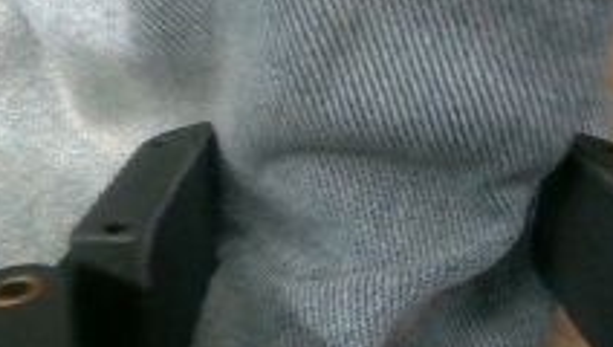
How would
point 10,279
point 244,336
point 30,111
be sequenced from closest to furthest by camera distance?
point 10,279 → point 244,336 → point 30,111

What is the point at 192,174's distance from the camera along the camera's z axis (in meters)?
0.085

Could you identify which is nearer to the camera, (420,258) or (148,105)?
(420,258)

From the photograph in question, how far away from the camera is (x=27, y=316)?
6.1 centimetres

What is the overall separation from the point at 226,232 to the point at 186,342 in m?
0.021

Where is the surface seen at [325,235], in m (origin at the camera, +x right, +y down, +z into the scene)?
(0.003, 0.008, 0.086)

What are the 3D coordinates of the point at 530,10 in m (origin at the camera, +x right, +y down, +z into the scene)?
(0.025, -0.018, 0.068)

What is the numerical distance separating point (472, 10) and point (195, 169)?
0.138 feet

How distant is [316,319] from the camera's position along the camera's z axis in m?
0.084

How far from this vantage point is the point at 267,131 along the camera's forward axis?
0.083m

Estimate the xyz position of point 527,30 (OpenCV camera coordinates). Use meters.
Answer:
(0.025, -0.016, 0.069)

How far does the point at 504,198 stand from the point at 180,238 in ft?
0.140

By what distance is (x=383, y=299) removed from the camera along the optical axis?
0.082 meters

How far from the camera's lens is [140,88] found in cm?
10.1

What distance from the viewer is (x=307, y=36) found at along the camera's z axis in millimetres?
72

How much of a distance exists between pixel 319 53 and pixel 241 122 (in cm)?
1.8

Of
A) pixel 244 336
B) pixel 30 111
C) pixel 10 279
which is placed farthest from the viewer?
pixel 30 111

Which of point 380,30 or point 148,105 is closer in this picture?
point 380,30

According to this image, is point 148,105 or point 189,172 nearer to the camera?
point 189,172

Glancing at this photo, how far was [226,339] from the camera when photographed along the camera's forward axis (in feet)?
0.303

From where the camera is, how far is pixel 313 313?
0.084 meters

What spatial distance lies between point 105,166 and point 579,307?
8.4 cm
